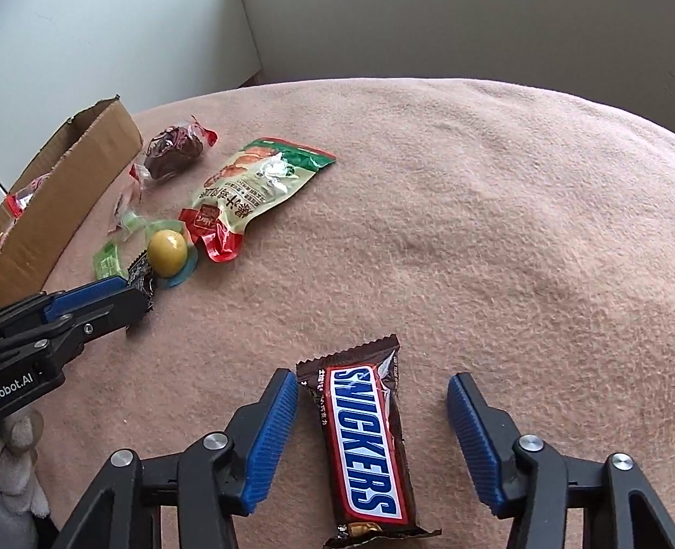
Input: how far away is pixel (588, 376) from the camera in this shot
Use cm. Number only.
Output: 10.1
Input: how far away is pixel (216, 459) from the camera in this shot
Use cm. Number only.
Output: 6.9
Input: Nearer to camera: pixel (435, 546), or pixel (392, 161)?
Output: pixel (435, 546)
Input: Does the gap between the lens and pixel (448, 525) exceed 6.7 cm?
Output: Yep.
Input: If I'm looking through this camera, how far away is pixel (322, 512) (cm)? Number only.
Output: 10.1
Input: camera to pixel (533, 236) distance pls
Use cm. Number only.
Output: 14.1
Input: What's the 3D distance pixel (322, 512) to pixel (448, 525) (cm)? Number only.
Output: 4.7
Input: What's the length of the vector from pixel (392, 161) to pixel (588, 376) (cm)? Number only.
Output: 15.5
